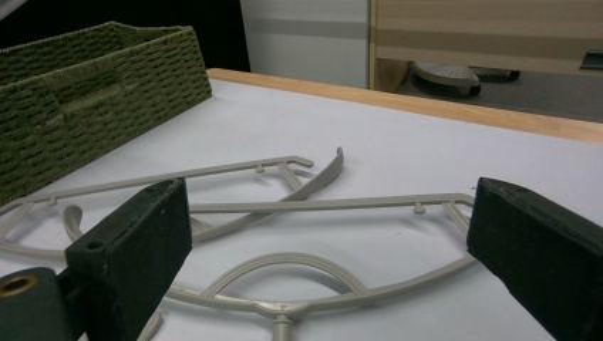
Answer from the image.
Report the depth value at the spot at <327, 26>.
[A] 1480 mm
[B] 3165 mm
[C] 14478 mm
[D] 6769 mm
[A] 1480 mm
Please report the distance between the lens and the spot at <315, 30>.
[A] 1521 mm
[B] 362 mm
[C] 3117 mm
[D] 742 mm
[A] 1521 mm
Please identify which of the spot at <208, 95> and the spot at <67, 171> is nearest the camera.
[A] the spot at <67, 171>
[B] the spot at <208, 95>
[A] the spot at <67, 171>
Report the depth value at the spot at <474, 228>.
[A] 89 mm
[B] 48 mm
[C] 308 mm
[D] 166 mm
[A] 89 mm
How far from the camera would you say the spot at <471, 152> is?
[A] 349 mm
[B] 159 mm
[A] 349 mm
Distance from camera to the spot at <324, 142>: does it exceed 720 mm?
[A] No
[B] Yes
[A] No
